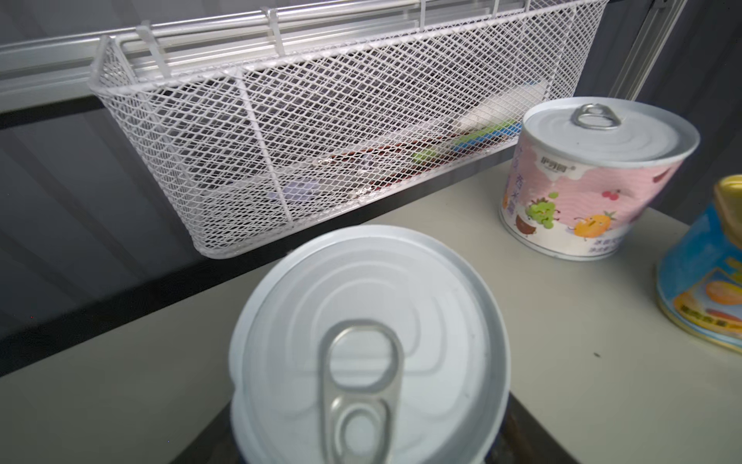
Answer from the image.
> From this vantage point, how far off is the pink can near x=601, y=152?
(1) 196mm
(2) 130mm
(2) 130mm
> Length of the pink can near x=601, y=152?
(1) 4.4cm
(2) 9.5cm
(2) 9.5cm
